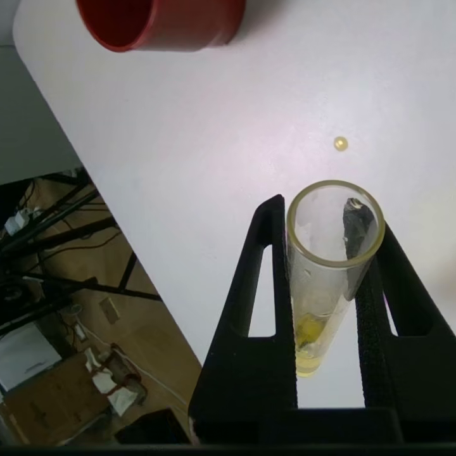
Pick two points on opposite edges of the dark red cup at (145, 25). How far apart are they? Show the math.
Actual size: about 10.4 cm
Endpoints: (85, 25), (239, 25)
Size in the image = 239 - 85 = 154 px
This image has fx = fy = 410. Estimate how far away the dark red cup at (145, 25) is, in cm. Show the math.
Distance from the camera = focal length * actual size / size in the image = 410 * 10.4 / 154 = 27.7 cm
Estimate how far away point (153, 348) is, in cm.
197.7
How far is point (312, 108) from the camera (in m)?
0.298
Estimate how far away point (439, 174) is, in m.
0.262
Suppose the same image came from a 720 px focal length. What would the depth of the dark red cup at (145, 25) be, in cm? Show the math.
Distance from the camera = focal length * actual size / size in the image = 720 * 10.4 / 154 = 48.6 cm
